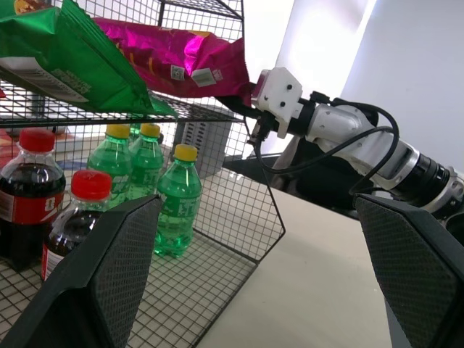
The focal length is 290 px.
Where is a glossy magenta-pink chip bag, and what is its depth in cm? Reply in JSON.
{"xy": [181, 63], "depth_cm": 27.9}
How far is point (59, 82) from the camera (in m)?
0.15
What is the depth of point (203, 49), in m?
0.28
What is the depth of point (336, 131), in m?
0.33
